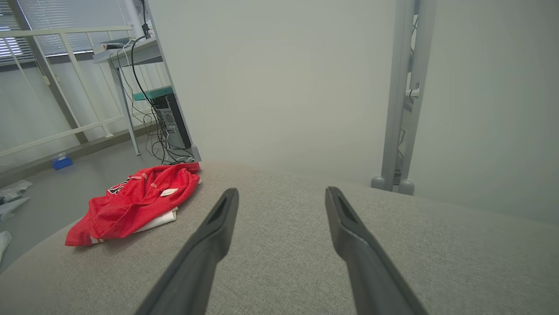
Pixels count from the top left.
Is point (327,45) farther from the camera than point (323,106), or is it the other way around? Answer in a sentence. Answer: My answer is point (323,106).
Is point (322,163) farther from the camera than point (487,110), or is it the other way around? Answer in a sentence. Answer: My answer is point (322,163).
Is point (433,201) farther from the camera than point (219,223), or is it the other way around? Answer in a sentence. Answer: My answer is point (433,201).
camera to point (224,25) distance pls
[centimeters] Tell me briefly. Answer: Roughly 72.2 centimeters from the viewpoint.
